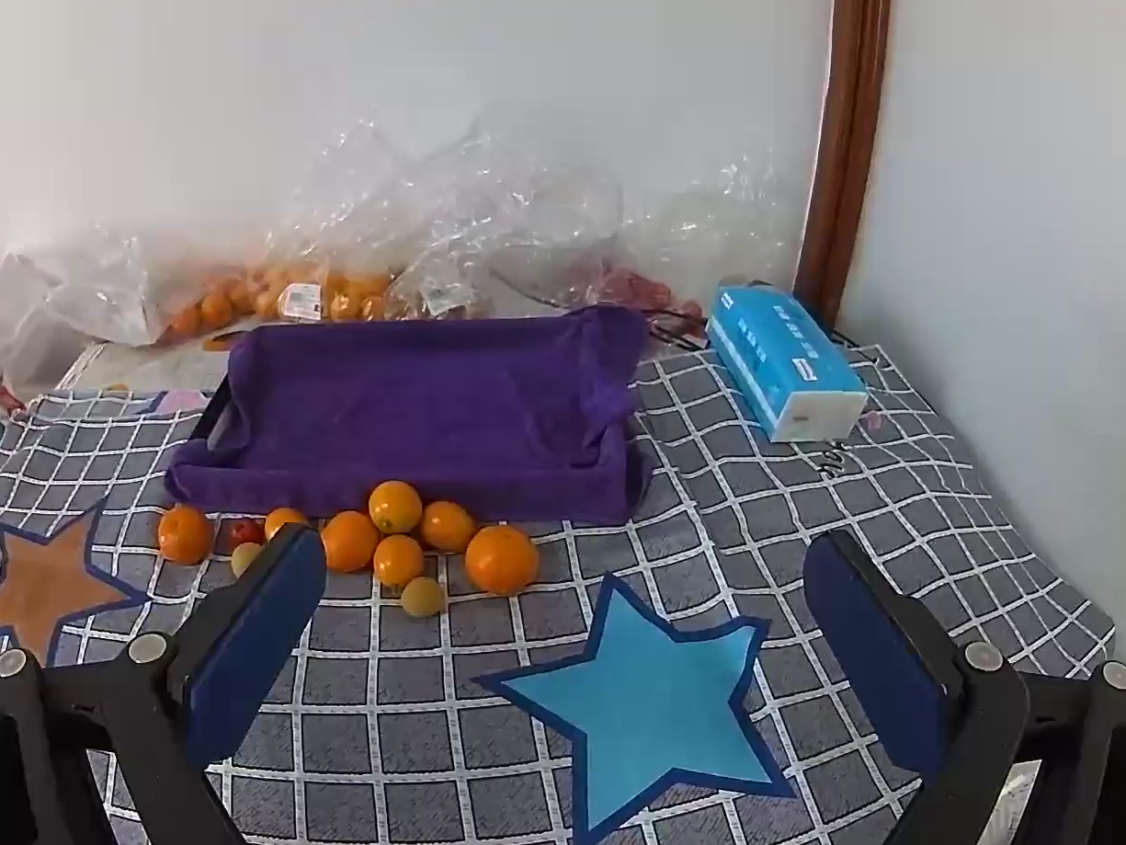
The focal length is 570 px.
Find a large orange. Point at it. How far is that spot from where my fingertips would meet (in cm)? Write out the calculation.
Where the fingertips would meet: at (569, 525), depth ≈ 12.9 cm
Large orange: at (499, 553), depth ≈ 31.3 cm
Forward = object depth - fingertip depth = 31.3 - 12.9 = 18.4 cm
Right of the fingertips ≈ -3.9 cm
Down from the fingertips ≈ 7.0 cm
Total distance = √(forward² + right² + down²) = √(18.4² + (-3.9)² + 7.0²) = 20.1 cm
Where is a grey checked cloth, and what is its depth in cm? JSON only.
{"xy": [397, 798], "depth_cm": 21.0}
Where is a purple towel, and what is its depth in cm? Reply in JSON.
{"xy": [499, 416], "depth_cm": 45.5}
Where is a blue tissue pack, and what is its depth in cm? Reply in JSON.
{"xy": [801, 387], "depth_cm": 40.7}
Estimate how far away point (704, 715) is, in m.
0.253
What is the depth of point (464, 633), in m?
0.297
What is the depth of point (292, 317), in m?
0.568
